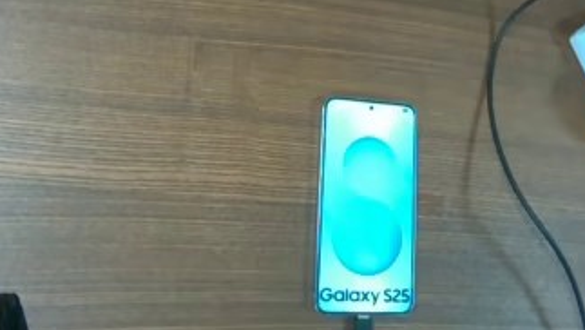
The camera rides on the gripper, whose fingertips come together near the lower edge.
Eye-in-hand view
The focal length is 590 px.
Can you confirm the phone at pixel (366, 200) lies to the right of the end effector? Yes
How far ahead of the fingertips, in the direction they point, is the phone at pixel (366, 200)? 0.271 m
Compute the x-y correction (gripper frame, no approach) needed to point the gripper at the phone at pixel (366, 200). Right 0.034 m, down 0.159 m
